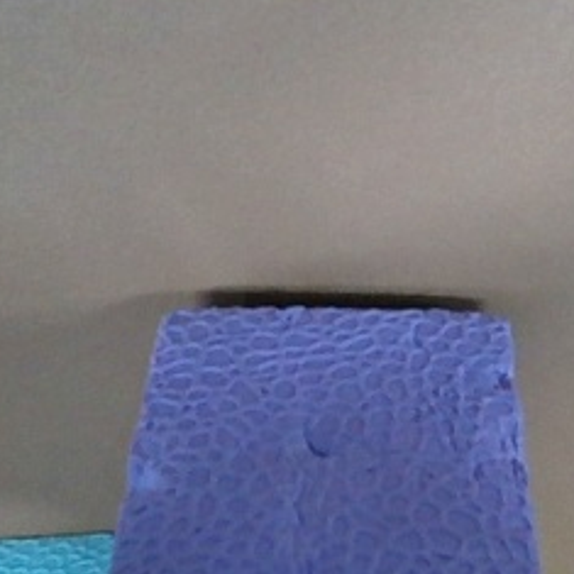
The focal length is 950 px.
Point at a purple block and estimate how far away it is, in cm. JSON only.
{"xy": [328, 543], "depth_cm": 12.5}
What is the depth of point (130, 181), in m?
0.155
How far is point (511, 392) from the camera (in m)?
0.148
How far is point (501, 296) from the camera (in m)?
0.171
